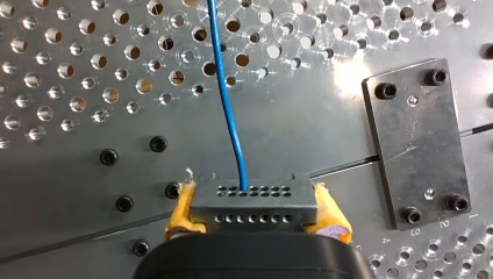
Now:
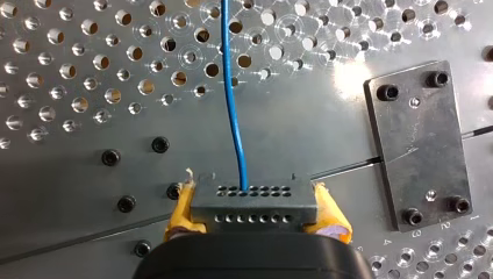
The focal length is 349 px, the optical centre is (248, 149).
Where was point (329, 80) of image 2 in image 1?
[327, 79]
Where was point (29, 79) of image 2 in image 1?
[27, 79]
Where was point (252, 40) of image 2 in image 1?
[250, 38]
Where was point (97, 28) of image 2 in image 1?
[94, 27]
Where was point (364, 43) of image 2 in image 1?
[362, 41]
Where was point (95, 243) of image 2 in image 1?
[94, 242]
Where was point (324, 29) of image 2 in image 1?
[322, 28]
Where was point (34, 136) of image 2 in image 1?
[32, 136]
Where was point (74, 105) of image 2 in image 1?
[72, 104]
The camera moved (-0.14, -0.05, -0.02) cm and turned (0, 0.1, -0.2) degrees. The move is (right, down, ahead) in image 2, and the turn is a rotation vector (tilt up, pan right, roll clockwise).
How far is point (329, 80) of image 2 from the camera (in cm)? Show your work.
Same point in image 1: (327, 79)
Lens distortion: small
With the camera's turn undone = (327, 79) rotated by (0, -0.1, 0.2) degrees = (327, 79)
Disparity in x = 327 - 329 = -2 px, too small to triangulate
Depth ≈ 21.1 cm
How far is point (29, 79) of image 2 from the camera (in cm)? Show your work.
Same point in image 1: (27, 79)
Lens distortion: small
With the camera's turn undone = (27, 79) rotated by (0, -0.1, 0.2) degrees = (26, 78)
Disparity in x = 26 - 29 = -3 px, too small to triangulate
Depth ≈ 20.3 cm
